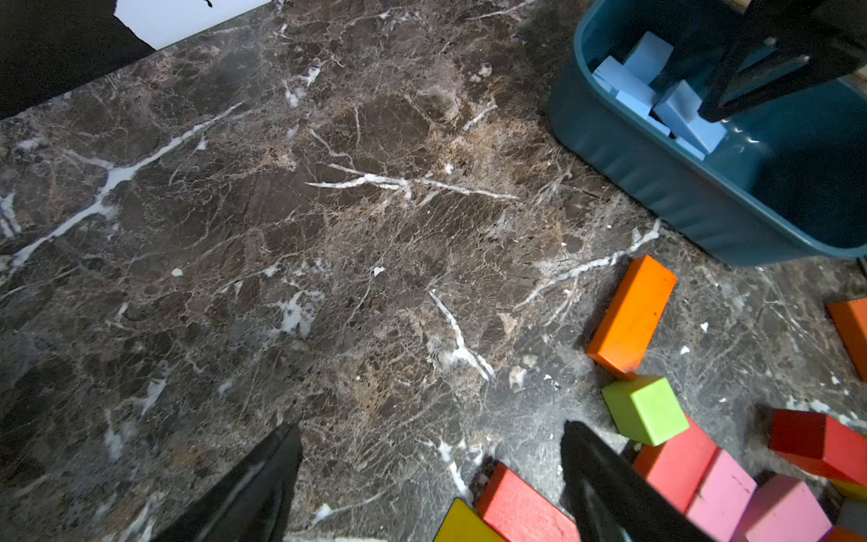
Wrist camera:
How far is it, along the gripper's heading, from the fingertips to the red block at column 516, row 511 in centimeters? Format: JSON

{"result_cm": 3}

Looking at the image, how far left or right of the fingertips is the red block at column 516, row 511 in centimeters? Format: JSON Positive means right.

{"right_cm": 5}

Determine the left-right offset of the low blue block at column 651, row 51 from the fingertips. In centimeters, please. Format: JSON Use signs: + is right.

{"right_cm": 20}

